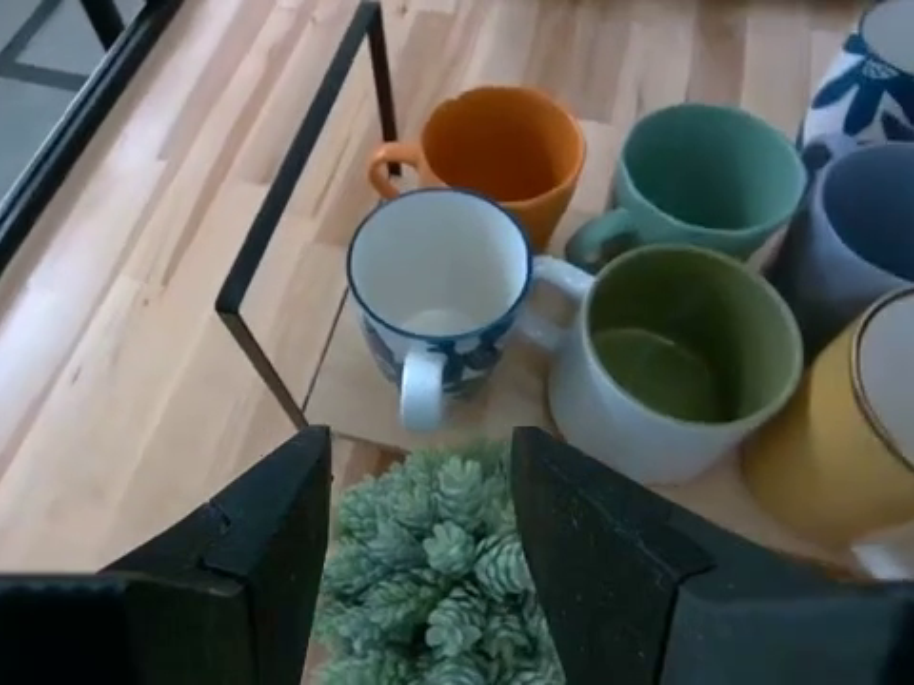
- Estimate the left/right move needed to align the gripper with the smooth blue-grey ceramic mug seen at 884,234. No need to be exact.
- right 26 centimeters
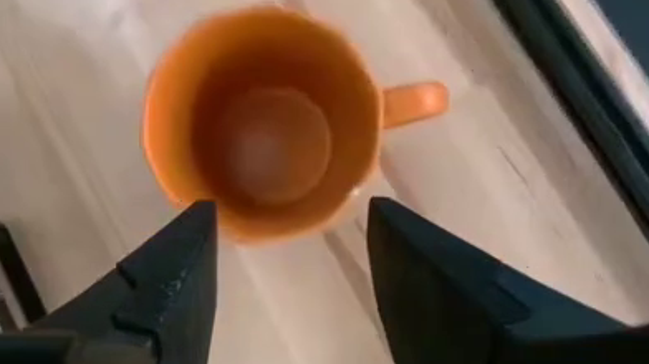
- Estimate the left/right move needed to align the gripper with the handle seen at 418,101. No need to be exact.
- right 5 centimeters
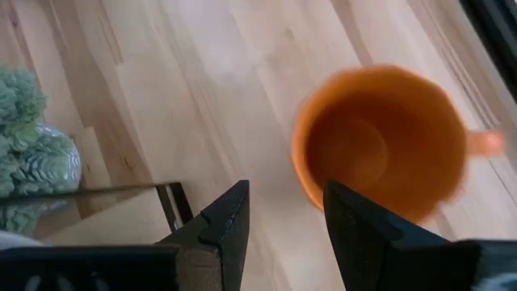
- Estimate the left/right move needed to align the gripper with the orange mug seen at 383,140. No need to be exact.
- right 9 centimeters
